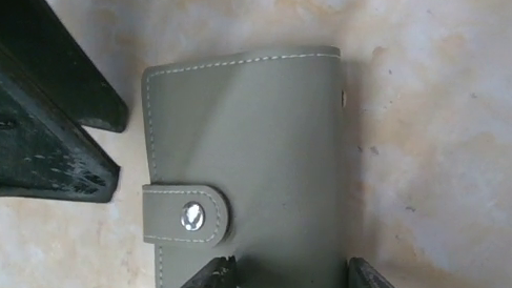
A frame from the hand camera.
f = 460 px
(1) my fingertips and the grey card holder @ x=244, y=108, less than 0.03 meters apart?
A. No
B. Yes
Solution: A
